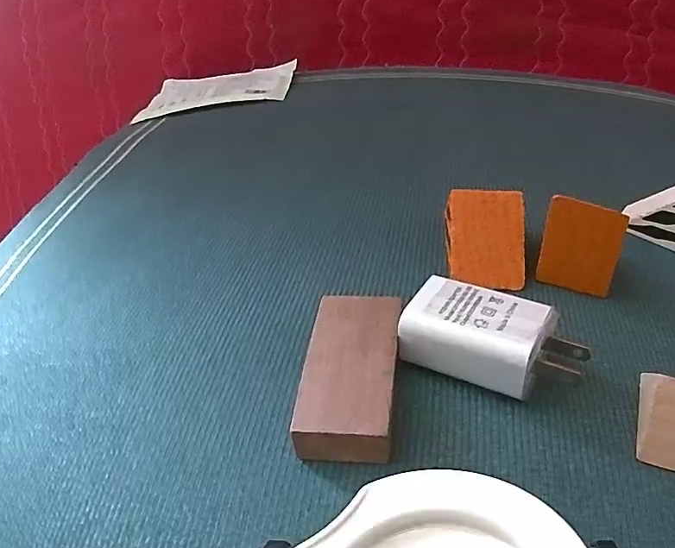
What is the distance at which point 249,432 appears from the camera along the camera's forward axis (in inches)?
6.06

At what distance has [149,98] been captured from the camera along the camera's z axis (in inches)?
22.43

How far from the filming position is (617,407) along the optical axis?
0.146m

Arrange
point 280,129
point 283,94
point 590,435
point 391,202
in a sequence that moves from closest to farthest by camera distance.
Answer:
point 590,435
point 391,202
point 280,129
point 283,94

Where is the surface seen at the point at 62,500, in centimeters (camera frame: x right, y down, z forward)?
(-8.9, 6.2, 14.0)

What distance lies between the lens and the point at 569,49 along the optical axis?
1.583 feet

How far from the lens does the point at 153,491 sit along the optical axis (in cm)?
14.0

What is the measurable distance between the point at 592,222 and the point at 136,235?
8.59 inches

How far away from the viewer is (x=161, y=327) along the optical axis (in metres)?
0.203

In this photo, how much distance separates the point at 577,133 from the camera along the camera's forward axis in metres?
0.348

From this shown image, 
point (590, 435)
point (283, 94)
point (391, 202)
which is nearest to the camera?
point (590, 435)

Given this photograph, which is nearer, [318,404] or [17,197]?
[318,404]

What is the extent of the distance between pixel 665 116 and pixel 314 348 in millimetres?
414

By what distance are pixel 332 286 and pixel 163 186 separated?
0.163 metres

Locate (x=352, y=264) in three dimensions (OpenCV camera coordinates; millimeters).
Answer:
(6, -4, 222)

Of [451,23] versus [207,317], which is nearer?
[207,317]

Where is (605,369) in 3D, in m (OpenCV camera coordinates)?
(0.089, 0.029, 0.160)

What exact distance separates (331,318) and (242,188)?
0.497 feet

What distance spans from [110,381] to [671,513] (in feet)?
0.621

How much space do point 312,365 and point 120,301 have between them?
11.3cm

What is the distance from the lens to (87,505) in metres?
0.138

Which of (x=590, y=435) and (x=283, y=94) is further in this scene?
(x=283, y=94)

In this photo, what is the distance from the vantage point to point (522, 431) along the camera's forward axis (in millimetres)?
143
